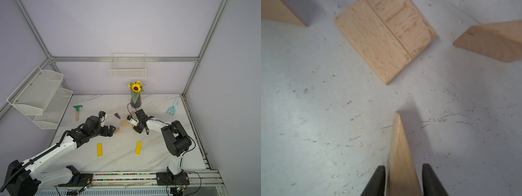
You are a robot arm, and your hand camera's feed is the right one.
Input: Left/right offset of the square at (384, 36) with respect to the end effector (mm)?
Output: left 16
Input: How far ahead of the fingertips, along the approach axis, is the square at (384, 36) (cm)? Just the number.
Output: 4.6
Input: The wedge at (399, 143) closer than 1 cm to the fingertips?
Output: no
